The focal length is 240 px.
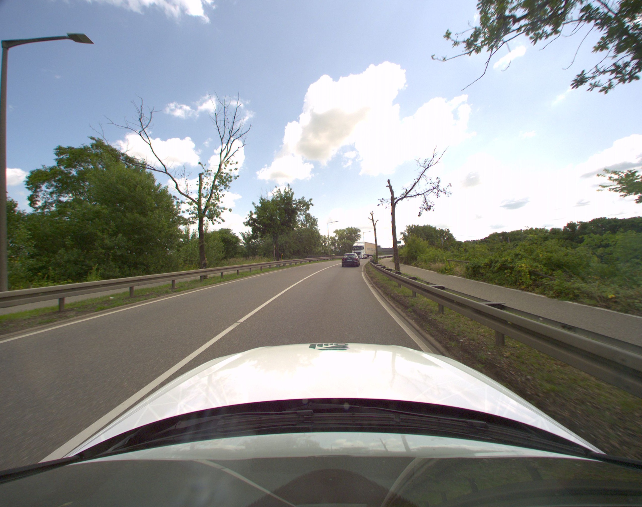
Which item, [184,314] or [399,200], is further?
[399,200]

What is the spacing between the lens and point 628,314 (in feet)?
15.8

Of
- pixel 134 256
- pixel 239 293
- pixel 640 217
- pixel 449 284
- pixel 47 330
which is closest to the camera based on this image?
pixel 47 330

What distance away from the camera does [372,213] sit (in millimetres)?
24480

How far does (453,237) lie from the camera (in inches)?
1188

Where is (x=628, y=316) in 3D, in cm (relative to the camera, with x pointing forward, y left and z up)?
(461, -581, -123)

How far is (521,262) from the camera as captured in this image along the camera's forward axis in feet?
26.7

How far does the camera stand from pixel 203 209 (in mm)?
13398

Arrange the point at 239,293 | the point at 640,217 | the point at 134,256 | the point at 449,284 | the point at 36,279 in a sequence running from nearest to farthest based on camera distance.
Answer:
the point at 640,217 → the point at 239,293 → the point at 449,284 → the point at 36,279 → the point at 134,256

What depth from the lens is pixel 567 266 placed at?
24.8 feet

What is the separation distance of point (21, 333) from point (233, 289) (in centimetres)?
604

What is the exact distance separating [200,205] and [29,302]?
8.49 m

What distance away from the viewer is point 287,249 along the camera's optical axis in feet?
122

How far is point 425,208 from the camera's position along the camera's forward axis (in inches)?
500

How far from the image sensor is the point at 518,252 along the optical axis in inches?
344

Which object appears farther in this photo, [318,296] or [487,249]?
[487,249]

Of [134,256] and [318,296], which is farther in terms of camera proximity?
[134,256]

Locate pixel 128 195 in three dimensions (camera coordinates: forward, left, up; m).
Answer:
(13.71, 11.25, 3.17)

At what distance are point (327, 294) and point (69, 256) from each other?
46.0 feet

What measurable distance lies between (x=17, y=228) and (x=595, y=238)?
22.6 metres

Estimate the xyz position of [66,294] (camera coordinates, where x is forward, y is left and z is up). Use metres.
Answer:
(5.83, 6.27, -1.02)

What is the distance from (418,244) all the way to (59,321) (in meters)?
21.9

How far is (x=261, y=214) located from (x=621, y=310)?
21.9 metres
